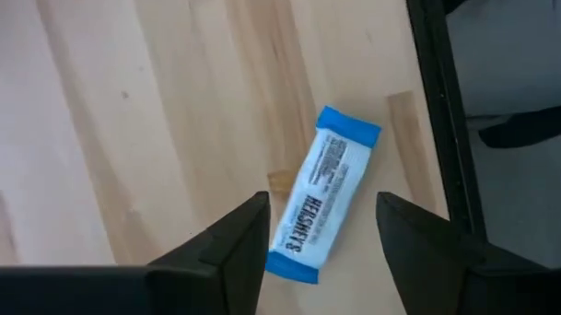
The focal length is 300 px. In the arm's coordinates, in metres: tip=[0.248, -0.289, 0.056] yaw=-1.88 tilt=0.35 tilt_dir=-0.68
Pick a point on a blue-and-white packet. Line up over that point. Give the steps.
Blue-and-white packet: at (323, 207)
Spot straight below the gripper: (306, 187)
Offset right in the picture ~ 0.009 m
Offset up in the picture ~ -0.011 m
Picture right, in the arm's axes = (cos(yaw), sin(yaw)) = (cos(-1.88), sin(-1.88)) = (-0.304, -0.953)
Picture up, in the arm's axes = (-sin(yaw), cos(yaw)) = (0.953, -0.304)
Move = offset right * picture right + offset up * picture up = 0.009 * (-0.304, -0.953) + (-0.011) * (0.953, -0.304) = (-0.013, -0.005) m
Goal = tip + move = (0.248, -0.289) + (-0.013, -0.005) = (0.235, -0.294) m
Distance to move = sqrt((-0.013)**2 + (-0.005)**2) = 0.014 m
Lined up before moving (within 0.02 m)? 0.014 < 0.02, so yes
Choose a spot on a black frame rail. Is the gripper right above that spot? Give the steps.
Black frame rail: at (440, 122)
Spot straight below the gripper: (306, 187)
Offset right in the picture ~ 0.078 m
Offset up in the picture ~ 0.034 m
Picture right, in the arm's axes = (cos(yaw), sin(yaw)) = (cos(-1.88), sin(-1.88)) = (-0.304, -0.953)
Picture up, in the arm's axes = (-sin(yaw), cos(yaw)) = (0.953, -0.304)
Move = offset right * picture right + offset up * picture up = 0.078 * (-0.304, -0.953) + 0.034 * (0.953, -0.304) = (0.009, -0.085) m
Goal = tip + move = (0.248, -0.289) + (0.009, -0.085) = (0.257, -0.374) m
Distance to move = sqrt(0.009**2 + (-0.085)**2) = 0.085 m
Lined up (within 0.02 m)? 0.085 >= 0.02, so no
